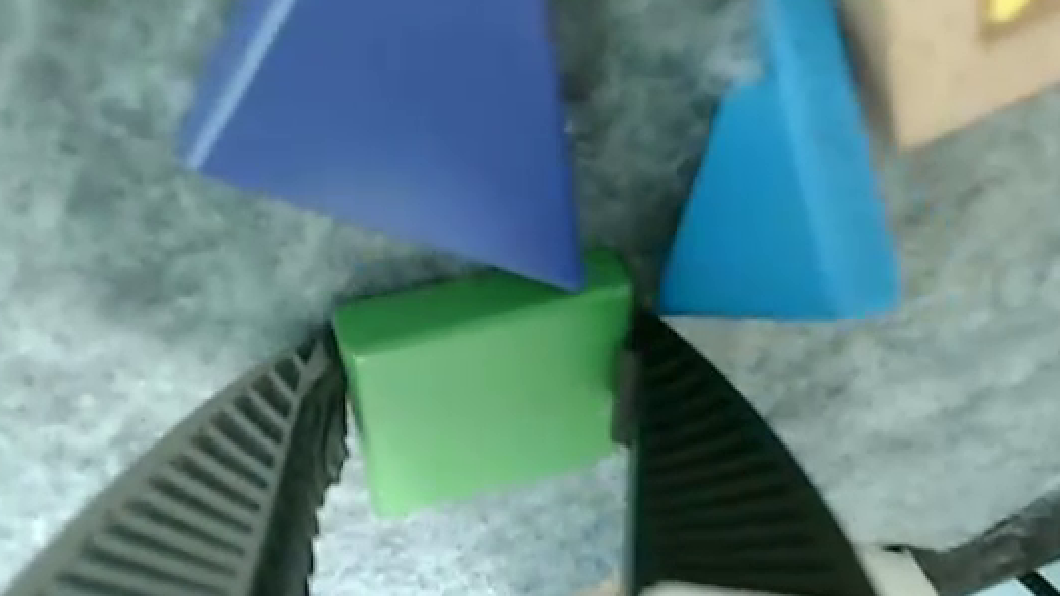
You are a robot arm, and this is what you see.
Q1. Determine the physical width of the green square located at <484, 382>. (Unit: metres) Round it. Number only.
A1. 0.03

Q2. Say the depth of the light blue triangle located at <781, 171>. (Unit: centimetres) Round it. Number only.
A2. 9

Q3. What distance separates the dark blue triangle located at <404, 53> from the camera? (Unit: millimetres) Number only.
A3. 77

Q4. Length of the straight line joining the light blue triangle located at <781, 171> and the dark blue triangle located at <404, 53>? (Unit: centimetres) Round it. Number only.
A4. 4

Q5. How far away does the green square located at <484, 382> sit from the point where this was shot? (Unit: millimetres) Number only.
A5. 110

